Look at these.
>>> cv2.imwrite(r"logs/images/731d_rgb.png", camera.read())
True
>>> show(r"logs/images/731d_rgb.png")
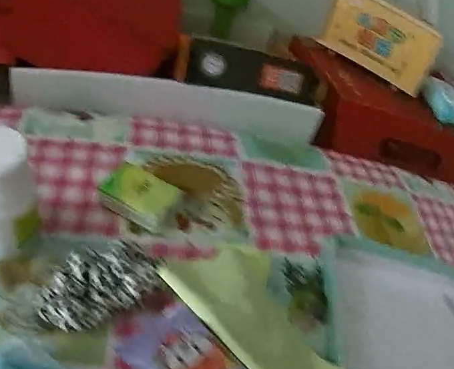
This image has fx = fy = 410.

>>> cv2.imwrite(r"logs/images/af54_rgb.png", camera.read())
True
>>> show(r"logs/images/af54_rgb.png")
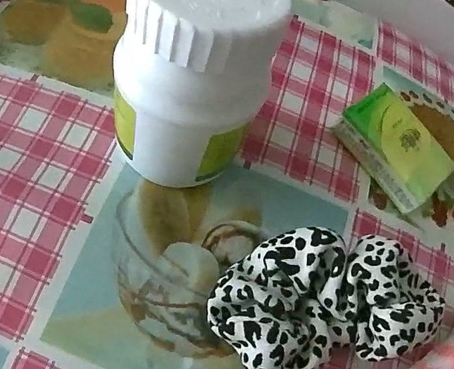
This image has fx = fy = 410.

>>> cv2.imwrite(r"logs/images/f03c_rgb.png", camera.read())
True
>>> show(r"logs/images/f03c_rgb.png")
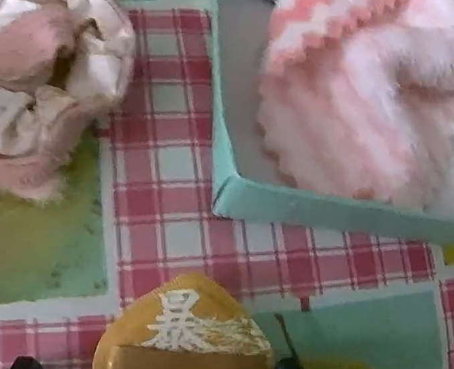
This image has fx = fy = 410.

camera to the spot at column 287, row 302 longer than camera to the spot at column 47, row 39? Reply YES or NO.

YES

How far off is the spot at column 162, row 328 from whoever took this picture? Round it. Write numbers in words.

Ten centimetres

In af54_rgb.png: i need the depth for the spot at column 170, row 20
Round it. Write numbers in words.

Ten centimetres

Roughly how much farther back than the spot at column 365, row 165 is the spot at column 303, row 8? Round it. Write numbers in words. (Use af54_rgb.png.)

Six centimetres

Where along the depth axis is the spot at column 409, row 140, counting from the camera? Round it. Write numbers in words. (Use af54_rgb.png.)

Twenty-one centimetres

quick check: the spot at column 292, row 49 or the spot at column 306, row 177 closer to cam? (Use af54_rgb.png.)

The spot at column 306, row 177

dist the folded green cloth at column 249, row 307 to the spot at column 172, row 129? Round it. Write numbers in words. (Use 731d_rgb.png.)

Twenty-five centimetres

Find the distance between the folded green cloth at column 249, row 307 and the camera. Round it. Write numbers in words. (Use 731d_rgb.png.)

Twenty-eight centimetres

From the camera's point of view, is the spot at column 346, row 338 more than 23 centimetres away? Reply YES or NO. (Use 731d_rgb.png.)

YES

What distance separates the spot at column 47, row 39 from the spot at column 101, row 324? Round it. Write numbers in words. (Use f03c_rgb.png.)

Nine centimetres

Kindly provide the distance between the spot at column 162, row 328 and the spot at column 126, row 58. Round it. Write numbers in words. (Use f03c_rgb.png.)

Eight centimetres

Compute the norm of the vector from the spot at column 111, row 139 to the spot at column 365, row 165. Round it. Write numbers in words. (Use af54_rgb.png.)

Thirteen centimetres

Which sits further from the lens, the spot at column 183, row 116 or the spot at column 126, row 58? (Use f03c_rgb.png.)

The spot at column 183, row 116

